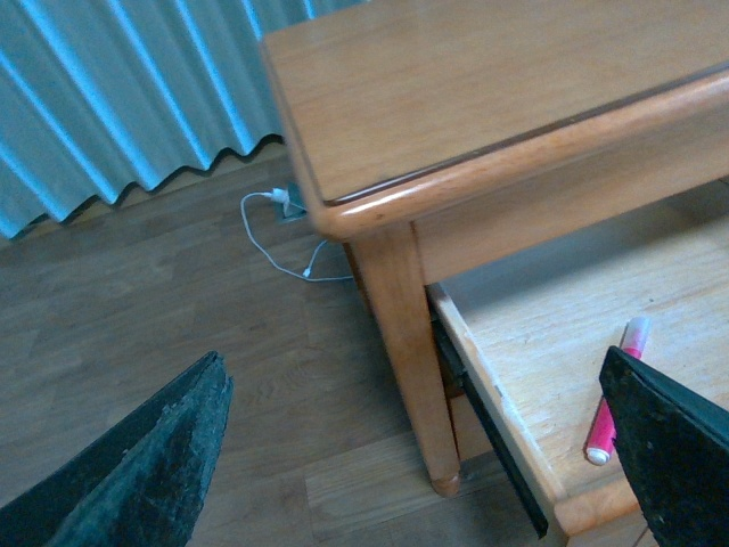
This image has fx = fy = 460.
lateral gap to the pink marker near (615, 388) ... 44 millimetres to the right
